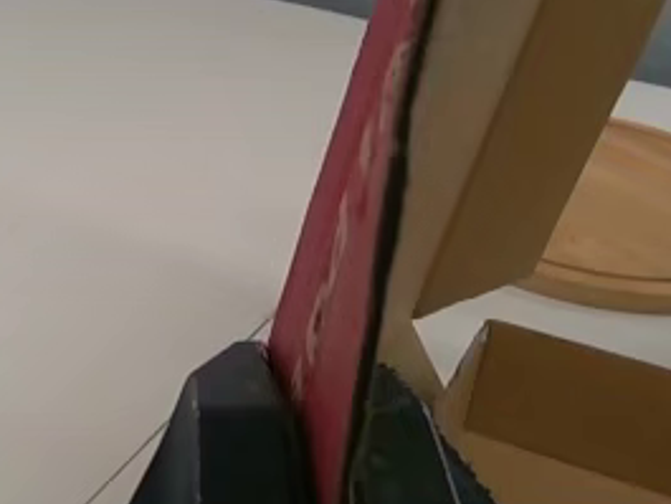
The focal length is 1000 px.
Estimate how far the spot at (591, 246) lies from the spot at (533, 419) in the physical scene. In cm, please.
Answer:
18.4
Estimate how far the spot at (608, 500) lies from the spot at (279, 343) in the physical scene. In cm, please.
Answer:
29.1
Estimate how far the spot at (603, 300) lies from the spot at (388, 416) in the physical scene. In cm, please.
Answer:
43.5
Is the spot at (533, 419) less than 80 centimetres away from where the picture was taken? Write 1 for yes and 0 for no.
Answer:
1
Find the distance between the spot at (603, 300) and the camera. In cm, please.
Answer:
49.4
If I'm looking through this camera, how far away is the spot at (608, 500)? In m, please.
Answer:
0.356
